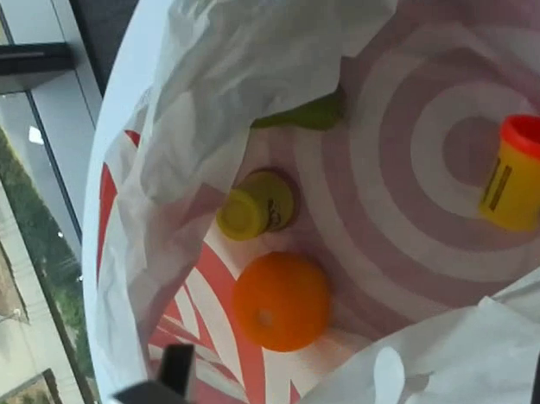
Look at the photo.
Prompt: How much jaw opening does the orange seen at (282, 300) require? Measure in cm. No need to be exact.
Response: It measures about 8 centimetres.

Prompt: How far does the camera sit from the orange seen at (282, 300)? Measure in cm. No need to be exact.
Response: Close to 47 centimetres.

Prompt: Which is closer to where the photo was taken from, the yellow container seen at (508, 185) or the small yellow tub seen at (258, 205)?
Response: The yellow container is closer to the camera.

